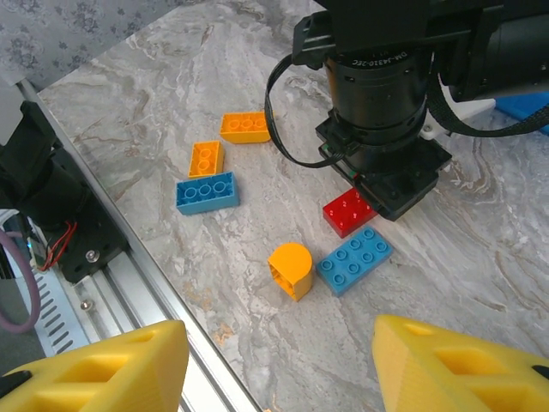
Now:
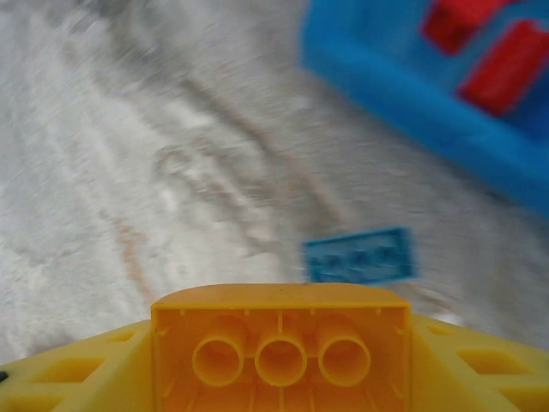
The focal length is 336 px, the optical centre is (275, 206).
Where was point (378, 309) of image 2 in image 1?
moved
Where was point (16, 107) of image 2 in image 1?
[217, 58]
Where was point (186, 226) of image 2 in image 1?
[297, 108]
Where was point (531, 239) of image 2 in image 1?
[499, 126]
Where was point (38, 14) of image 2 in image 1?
[236, 24]
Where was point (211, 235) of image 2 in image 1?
[310, 113]
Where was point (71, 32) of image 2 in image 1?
[251, 30]
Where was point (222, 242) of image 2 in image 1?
[316, 116]
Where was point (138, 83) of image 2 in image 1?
[282, 51]
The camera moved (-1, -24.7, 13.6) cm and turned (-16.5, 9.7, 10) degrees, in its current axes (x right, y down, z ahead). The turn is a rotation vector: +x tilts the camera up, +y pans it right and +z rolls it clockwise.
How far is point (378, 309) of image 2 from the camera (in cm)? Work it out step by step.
In image 1: it moved, so can't triangulate
Depth by eye ≈ 8.0 cm
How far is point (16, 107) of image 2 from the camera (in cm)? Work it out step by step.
In image 1: (217, 58)
Lens distortion: small
With the camera's turn undone = (217, 58) rotated by (16.5, -9.7, -10) degrees = (96, -70)
Parallax in y = -70 − 107 = -177 px
Pixels from centre = -70 − 206 = -276 px
Depth = (focal length × move down − pixels from centre × move ahead) / parallax = (336 × (-24.7) − (-276) × 13.6) / (-177) = (-8299.2 − (-3753.6)) / (-177) = -4545.6 / (-177) = 25.7 cm
